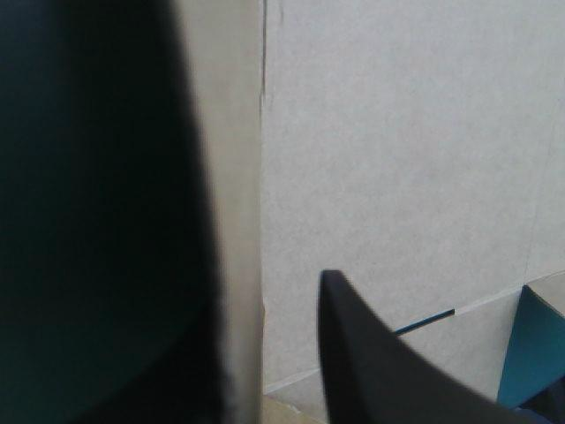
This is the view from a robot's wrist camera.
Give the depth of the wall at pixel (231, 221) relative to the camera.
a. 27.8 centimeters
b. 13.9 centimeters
b
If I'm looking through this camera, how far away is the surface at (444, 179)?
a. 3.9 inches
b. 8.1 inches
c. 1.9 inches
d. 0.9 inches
b
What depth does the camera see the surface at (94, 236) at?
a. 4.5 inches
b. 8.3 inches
a
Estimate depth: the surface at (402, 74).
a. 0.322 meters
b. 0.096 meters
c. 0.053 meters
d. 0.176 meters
d
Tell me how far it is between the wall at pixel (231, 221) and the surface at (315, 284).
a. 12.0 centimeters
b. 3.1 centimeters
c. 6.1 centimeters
c
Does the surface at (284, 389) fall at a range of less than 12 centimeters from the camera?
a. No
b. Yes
a
